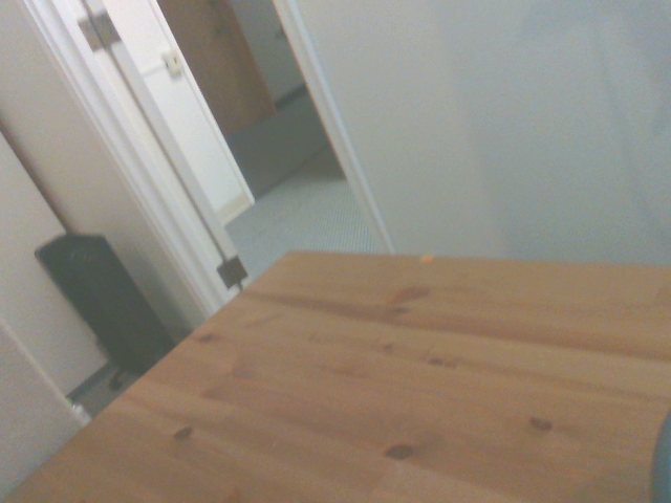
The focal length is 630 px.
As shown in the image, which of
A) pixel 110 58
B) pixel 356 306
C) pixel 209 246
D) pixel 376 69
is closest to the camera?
pixel 356 306

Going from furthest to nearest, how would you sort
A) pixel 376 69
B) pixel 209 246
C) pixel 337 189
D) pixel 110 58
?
1. pixel 337 189
2. pixel 209 246
3. pixel 110 58
4. pixel 376 69

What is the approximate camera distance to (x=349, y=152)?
4.449ft

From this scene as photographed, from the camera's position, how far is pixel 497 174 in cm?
117.0

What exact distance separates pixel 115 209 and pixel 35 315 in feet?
1.87

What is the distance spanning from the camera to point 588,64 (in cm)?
96.5

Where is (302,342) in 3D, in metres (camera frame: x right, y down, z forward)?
(-0.041, 0.115, 0.877)

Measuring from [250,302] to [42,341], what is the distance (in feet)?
5.58

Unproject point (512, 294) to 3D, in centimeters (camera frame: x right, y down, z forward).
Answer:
(22.3, 4.5, 79.1)

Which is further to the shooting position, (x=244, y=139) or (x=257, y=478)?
(x=244, y=139)

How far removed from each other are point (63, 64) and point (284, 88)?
4701 millimetres

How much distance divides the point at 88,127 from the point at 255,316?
129.0 centimetres

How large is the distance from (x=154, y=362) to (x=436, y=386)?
1.77 meters

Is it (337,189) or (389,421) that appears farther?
(337,189)

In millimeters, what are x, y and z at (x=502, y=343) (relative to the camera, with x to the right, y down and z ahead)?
(192, 95, 719)

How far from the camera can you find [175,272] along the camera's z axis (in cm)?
221.0

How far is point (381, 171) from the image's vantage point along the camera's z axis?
134.2 centimetres

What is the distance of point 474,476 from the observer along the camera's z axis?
578 millimetres

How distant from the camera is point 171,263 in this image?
2183mm

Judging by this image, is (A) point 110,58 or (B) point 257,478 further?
(A) point 110,58

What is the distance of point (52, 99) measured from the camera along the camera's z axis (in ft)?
6.66

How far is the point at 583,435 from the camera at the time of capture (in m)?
0.57

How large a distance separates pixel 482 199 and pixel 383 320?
0.48 meters
